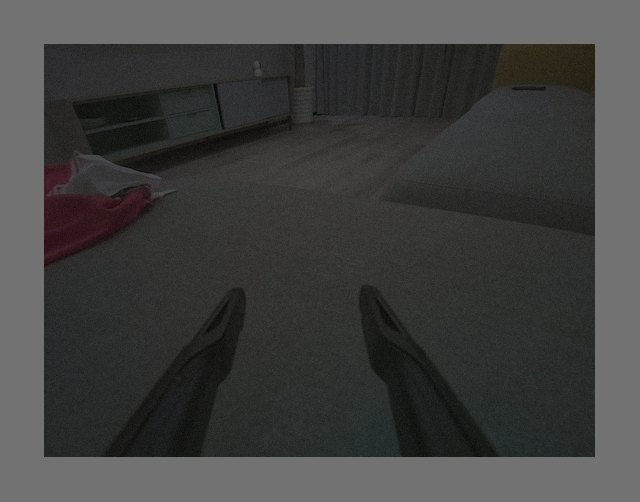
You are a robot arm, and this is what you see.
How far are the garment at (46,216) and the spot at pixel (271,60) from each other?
3.51 meters
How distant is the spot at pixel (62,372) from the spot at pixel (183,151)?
2.72 meters
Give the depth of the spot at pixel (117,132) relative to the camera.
1.81 meters
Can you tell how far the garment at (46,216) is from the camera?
0.27 meters
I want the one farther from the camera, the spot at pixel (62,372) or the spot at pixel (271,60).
The spot at pixel (271,60)
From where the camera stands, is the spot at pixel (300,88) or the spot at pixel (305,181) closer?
The spot at pixel (305,181)
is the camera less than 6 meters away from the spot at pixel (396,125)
Yes
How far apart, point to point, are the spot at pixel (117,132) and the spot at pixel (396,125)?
2.47 meters
